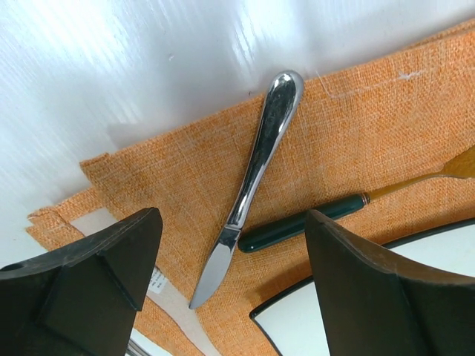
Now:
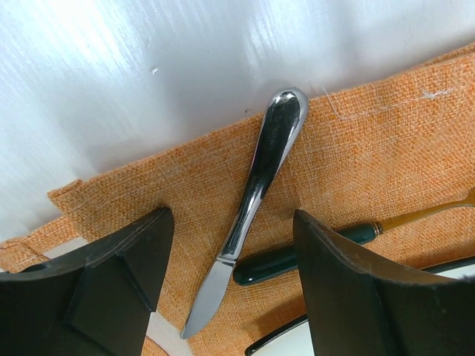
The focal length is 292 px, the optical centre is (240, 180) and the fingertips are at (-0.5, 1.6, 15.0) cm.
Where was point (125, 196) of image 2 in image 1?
[144, 169]
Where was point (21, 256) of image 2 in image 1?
[52, 224]
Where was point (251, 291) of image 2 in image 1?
[254, 260]
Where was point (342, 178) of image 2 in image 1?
[333, 151]
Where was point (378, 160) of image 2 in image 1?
[364, 135]
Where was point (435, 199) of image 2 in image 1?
[415, 171]
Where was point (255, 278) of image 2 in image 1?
[257, 246]
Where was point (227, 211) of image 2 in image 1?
[233, 183]
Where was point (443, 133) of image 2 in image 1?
[418, 110]
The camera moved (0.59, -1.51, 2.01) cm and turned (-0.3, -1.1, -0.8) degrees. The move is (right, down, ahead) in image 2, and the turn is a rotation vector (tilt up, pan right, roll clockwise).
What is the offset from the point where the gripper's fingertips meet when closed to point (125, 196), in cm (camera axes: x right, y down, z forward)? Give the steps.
Same point in image 1: (144, 169)
Lens distortion: small
Corrected for the turn = (144, 169) rotated by (0.3, 1.1, 0.8) degrees = (150, 166)
Parallax in y = 166 - 196 = -30 px
Pixels from centre = 166 - 180 = -14 px
Depth = (focal length * move down - pixels from centre * move ahead) / parallax = (292 * (-1.51) - (-14) * 2.01) / (-30) = (-440.92 - (-28.14)) / (-30) = -412.78 / (-30) = 13.8 cm
Right of the camera = (x - centre x) * depth / focal length = (125 - 240) * 13.8 / 292 = -5.4 cm
Down from the camera = (y - centre y) * depth / focal length = (196 - 180) * 13.8 / 292 = 0.8 cm
From the fingertips = (right, down, depth) - fingertips = (-5.4, 0.8, 13.8) - (-0.5, 1.6, 15.0) = (-4.9, -0.8, -1.2) cm
If I closed now, would that point be between the fingertips? no
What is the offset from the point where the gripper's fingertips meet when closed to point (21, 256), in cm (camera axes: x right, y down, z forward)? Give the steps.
Same point in image 1: (52, 224)
Lens distortion: small
Corrected for the turn = (52, 224) rotated by (0.3, 1.1, 0.8) degrees = (59, 219)
Parallax in x = 59 - 21 = 38 px
Pixels from centre = 59 - 240 = -181 px
Depth = (focal length * move right - pixels from centre * move ahead) / parallax = (292 * 0.59 - (-181) * 2.01) / 38 = (172.28 - (-363.81)) / 38 = 536.09 / 38 = 14.1 cm
Right of the camera = (x - centre x) * depth / focal length = (21 - 240) * 14.1 / 292 = -10.6 cm
Down from the camera = (y - centre y) * depth / focal length = (256 - 180) * 14.1 / 292 = 3.7 cm
From the fingertips = (right, down, depth) - fingertips = (-10.6, 3.7, 14.1) - (-0.5, 1.6, 15.0) = (-10.1, 2.1, -0.9) cm
If I closed now, would that point be between the fingertips? no
